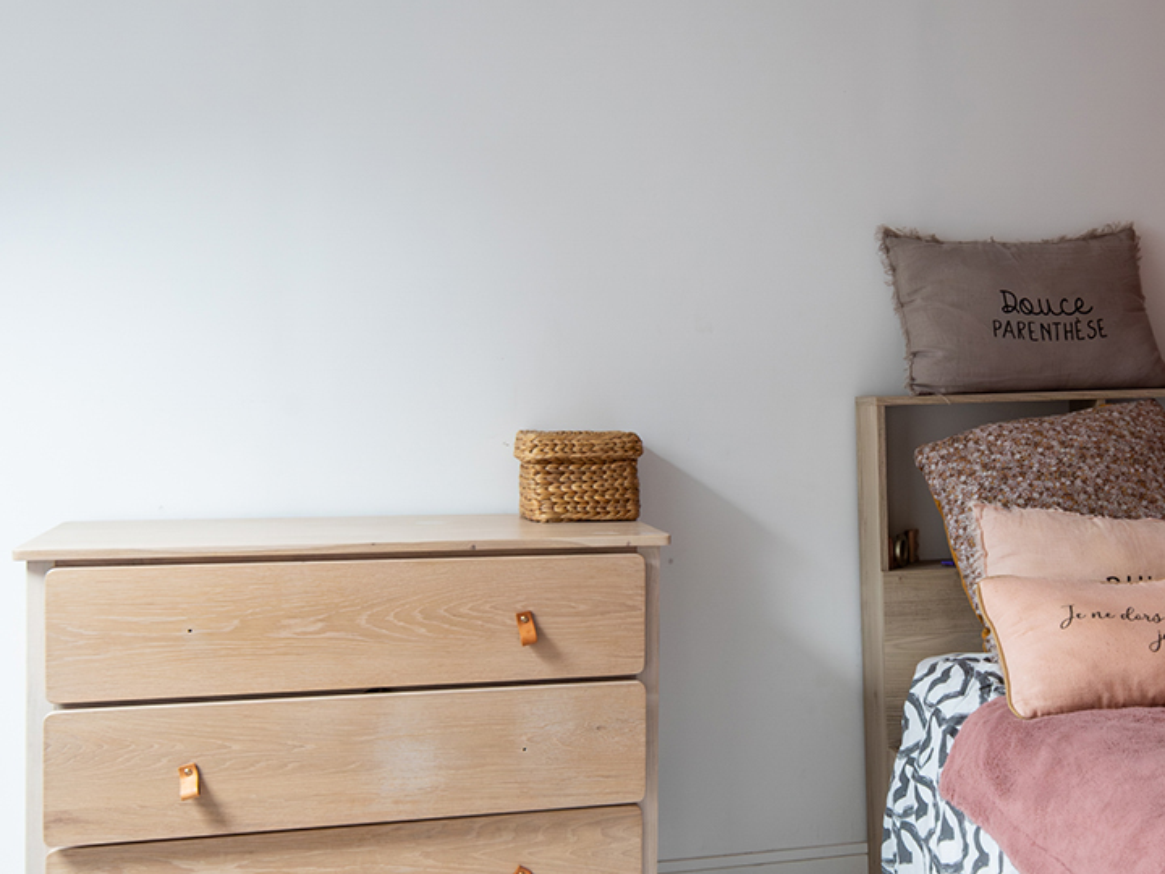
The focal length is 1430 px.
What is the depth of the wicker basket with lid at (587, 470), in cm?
250.6
